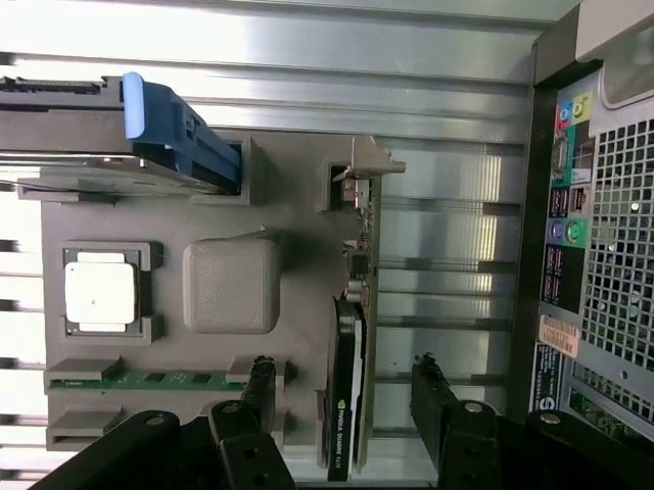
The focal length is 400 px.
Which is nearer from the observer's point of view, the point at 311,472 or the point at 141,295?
the point at 141,295

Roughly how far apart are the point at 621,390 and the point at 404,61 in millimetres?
222

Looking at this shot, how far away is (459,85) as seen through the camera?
0.26 meters

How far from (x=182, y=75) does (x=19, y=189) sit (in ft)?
0.38

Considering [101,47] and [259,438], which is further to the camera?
[101,47]

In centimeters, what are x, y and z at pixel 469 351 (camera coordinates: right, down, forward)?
(9.9, 7.1, 27.7)

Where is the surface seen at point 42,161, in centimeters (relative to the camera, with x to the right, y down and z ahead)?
(-8.0, -2.5, 11.2)

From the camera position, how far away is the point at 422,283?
27.3 centimetres

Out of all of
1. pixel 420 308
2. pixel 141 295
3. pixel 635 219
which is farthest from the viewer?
pixel 420 308

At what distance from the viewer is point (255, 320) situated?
12.3cm

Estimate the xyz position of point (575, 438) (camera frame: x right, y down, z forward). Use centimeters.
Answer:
(5.4, 4.1, 8.7)

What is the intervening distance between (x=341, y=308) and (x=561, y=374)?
0.17m

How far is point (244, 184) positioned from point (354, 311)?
0.09 meters

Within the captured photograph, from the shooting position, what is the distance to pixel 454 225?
27.0 cm

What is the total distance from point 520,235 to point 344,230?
0.11 meters

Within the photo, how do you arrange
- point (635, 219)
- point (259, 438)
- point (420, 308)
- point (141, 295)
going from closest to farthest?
point (259, 438) < point (635, 219) < point (141, 295) < point (420, 308)

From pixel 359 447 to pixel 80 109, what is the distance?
0.603ft

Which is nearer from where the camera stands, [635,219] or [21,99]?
[21,99]

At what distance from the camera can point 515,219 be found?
0.27 metres

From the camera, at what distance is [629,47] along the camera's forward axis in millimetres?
191

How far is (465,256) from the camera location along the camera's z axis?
272mm

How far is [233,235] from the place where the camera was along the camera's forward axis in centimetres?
26.0

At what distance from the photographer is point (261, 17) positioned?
10.07 inches
